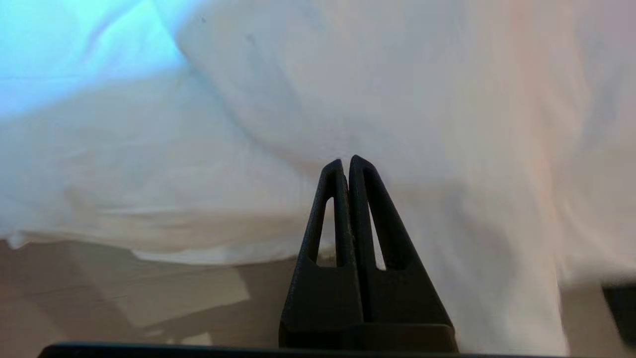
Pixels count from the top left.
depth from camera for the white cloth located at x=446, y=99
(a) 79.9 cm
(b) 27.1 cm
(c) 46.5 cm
b

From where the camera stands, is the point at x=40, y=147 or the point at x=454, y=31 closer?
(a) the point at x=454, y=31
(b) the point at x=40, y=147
a

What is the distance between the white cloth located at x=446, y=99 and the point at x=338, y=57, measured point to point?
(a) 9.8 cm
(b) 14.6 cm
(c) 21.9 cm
a

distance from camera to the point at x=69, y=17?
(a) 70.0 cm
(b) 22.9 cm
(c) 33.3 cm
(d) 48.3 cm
c

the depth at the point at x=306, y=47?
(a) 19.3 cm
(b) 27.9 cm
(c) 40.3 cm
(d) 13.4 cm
b

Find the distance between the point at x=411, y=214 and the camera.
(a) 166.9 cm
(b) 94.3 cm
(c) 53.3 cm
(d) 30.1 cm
d

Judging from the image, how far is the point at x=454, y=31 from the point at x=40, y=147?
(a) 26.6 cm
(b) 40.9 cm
b

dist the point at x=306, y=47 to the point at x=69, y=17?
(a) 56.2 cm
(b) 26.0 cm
b

